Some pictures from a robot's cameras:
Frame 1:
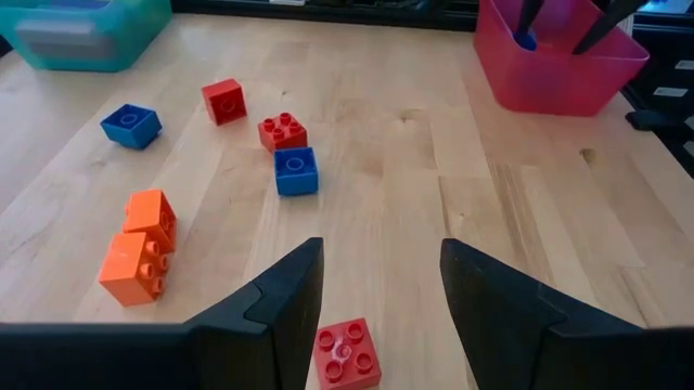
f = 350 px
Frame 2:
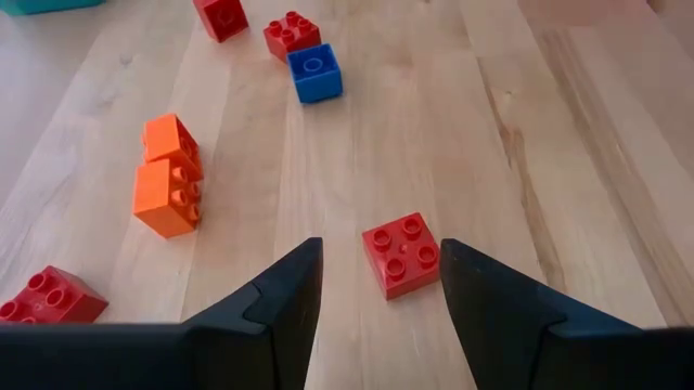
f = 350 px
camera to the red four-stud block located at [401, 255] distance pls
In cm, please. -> 17 cm
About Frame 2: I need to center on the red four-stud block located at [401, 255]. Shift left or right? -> Right
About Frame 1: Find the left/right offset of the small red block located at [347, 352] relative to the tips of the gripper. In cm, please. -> 1 cm to the left
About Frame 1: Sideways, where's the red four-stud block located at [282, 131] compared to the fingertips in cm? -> 7 cm to the left
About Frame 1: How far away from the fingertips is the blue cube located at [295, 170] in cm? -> 17 cm
